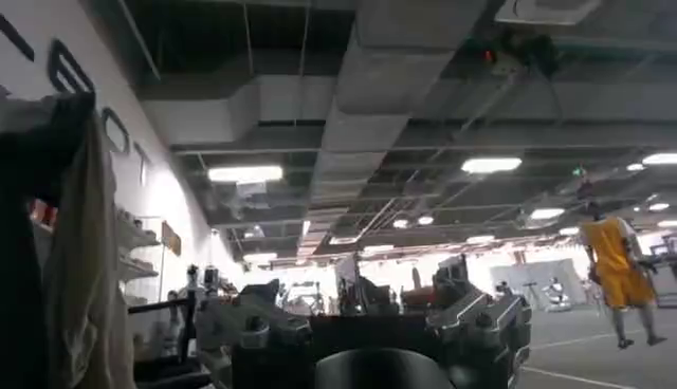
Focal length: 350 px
So how far away from us is the spot at (x=476, y=130) in this picture?
251 cm
